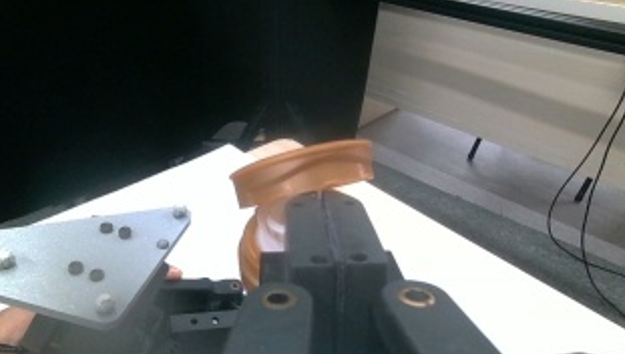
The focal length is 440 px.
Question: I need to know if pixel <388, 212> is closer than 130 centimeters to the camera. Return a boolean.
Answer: true

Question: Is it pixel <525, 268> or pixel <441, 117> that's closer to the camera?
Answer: pixel <525, 268>

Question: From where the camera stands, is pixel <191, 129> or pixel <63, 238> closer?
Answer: pixel <63, 238>

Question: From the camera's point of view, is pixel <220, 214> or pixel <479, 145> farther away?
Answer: pixel <479, 145>

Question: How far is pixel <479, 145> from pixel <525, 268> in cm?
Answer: ~71.1 centimeters

